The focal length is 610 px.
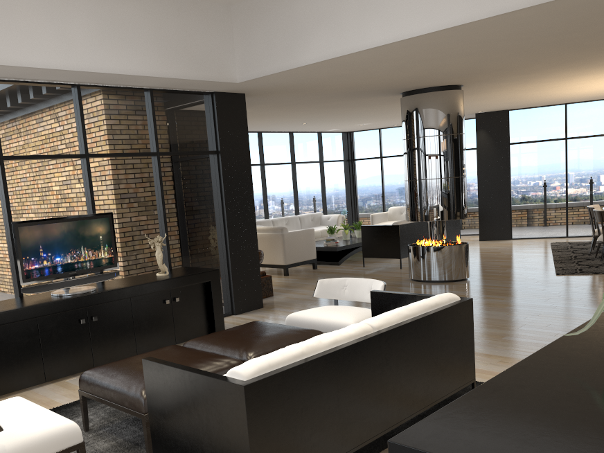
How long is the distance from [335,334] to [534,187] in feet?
36.5

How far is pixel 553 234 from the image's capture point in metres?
13.1

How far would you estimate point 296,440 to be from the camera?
9.26ft

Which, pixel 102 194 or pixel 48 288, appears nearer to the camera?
pixel 48 288

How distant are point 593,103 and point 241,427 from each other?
1215cm

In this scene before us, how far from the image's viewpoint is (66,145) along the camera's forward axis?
20.2ft

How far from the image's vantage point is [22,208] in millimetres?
5814

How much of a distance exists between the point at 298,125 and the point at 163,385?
1023 cm

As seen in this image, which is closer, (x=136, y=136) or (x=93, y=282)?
(x=93, y=282)

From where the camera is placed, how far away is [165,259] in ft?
22.9

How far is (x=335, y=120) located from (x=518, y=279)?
5.19 meters

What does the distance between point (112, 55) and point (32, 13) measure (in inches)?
30.5

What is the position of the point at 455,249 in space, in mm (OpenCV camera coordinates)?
(2179, 336, 8758)

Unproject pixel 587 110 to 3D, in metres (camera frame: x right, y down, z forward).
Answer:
(5.72, -2.31, 12.65)

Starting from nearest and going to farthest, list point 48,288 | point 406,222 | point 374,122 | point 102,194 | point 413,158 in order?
point 48,288, point 102,194, point 413,158, point 406,222, point 374,122

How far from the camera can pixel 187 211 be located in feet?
23.7

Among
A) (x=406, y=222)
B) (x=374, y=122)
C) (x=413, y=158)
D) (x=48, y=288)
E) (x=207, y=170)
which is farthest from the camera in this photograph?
(x=374, y=122)

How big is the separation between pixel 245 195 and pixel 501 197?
7441 mm

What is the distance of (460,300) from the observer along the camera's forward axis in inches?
158

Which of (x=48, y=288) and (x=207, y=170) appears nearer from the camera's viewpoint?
(x=48, y=288)

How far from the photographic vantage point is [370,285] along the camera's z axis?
5514 mm

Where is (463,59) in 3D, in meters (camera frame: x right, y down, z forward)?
(1.70, -1.76, 6.67)

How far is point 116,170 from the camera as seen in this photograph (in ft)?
21.5
